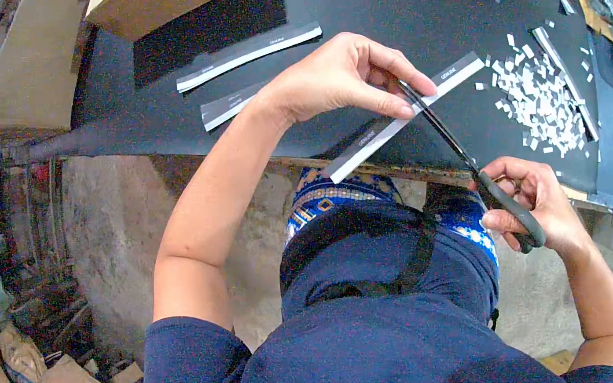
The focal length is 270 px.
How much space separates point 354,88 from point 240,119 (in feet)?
0.316

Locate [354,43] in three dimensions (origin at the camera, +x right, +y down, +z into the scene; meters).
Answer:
(0.034, -0.122, 0.194)

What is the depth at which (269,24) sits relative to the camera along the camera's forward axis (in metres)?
0.309

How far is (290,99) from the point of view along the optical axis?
8.07 inches

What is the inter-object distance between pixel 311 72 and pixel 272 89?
3.4 cm

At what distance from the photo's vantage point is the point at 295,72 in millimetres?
201

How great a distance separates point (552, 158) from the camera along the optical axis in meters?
0.257

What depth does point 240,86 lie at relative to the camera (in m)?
0.321

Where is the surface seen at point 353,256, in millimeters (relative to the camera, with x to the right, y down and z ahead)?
(59, 83, 336)

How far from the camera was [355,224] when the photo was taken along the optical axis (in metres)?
0.372

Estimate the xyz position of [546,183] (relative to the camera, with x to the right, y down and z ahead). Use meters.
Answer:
(0.207, -0.011, 0.167)

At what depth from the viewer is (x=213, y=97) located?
0.327 metres

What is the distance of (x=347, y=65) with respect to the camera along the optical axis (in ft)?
0.644

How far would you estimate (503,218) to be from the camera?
0.568 feet

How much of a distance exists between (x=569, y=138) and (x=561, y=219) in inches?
8.77
